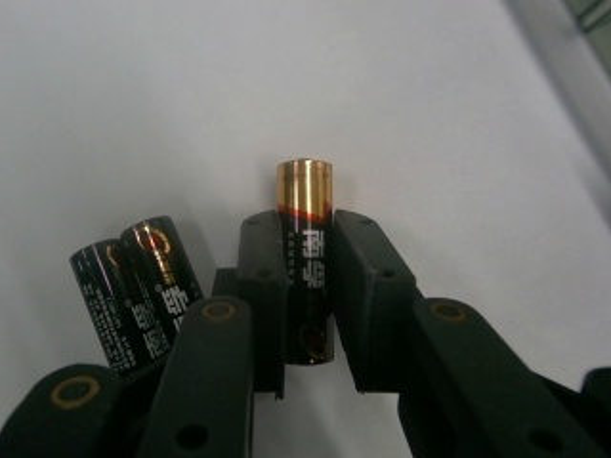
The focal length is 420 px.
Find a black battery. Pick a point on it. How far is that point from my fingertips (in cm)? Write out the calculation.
Where the fingertips would meet: pixel (299, 252), depth ≈ 11.2 cm
Black battery: pixel (149, 239), depth ≈ 10.2 cm
Ahead = object depth - fingertip depth = 10.2 - 11.2 = -1.0 cm
Right of the fingertips ≈ -3.7 cm
Down from the fingertips ≈ -0.4 cm
Distance = √(ahead² + right² + down²) = √((-1.0)² + (-3.7)² + (-0.4)²) = 3.9 cm
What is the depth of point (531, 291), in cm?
11.1
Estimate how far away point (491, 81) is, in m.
0.118
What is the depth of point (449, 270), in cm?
11.2
